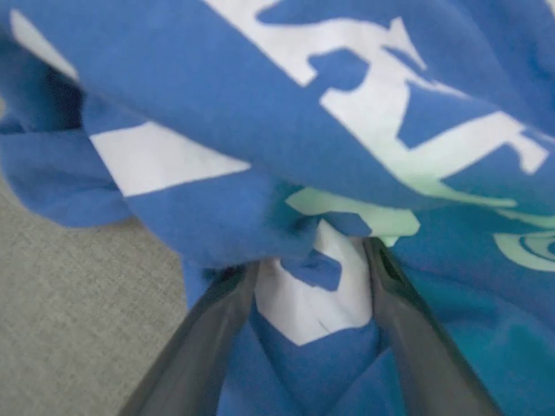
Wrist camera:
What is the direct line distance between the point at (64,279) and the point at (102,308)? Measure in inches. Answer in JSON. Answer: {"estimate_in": 0.7}
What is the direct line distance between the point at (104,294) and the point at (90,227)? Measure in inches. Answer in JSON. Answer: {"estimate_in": 0.9}
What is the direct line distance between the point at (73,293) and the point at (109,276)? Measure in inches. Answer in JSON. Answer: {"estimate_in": 0.6}
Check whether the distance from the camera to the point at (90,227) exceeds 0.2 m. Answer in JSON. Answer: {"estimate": false}
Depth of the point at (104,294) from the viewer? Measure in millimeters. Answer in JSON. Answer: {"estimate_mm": 104}
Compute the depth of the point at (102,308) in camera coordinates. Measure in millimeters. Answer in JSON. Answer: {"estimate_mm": 104}
